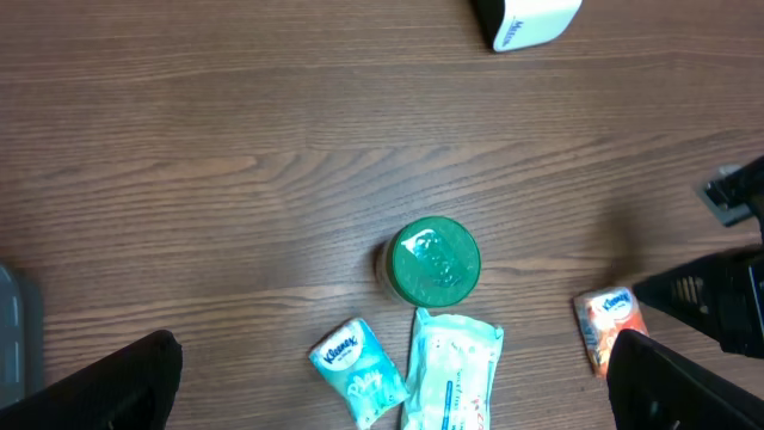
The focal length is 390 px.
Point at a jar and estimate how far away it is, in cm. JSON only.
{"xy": [427, 260], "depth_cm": 27.0}
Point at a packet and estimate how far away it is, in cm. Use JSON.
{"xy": [609, 312], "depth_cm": 34.7}
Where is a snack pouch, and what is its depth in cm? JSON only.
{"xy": [457, 342], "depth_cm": 32.4}
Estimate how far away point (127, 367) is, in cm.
7.3
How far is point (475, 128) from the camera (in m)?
0.394
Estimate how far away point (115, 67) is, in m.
0.352
